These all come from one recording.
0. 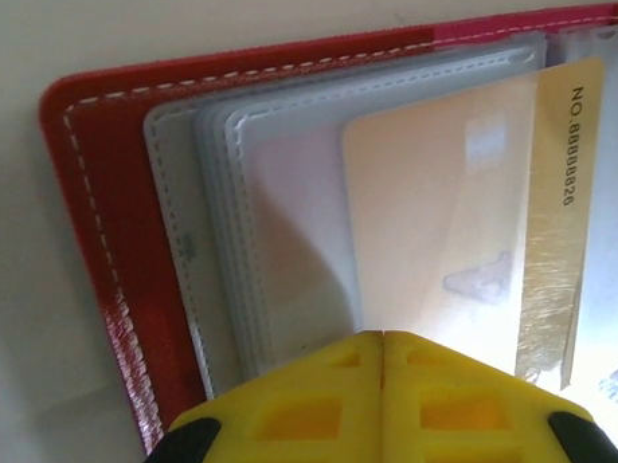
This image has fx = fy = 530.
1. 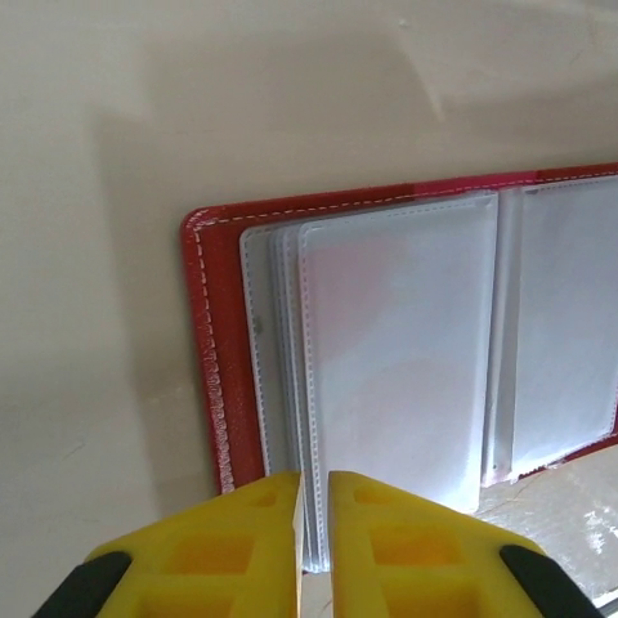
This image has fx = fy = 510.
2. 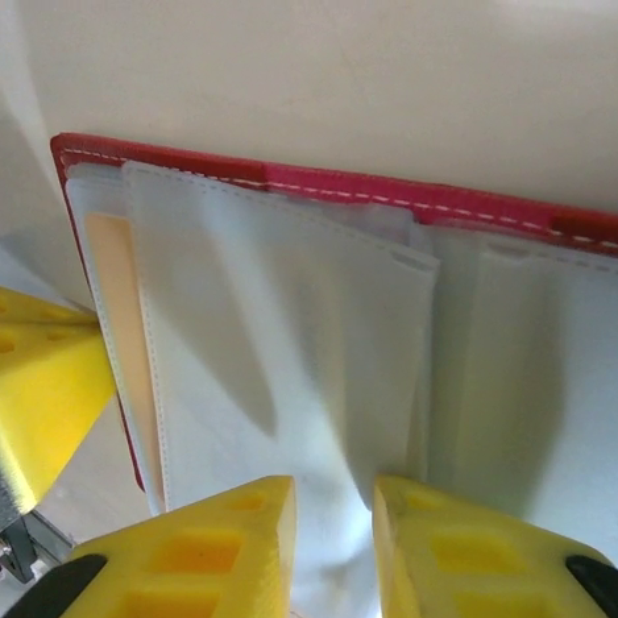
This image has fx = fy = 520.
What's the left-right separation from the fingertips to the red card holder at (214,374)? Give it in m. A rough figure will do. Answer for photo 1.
left: 0.02 m
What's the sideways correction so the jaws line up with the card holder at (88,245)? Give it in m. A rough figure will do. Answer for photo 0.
left: 0.04 m
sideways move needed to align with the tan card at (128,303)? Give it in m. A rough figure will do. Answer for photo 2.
left: 0.05 m
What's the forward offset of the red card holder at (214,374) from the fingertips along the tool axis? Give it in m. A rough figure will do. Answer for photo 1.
0.03 m
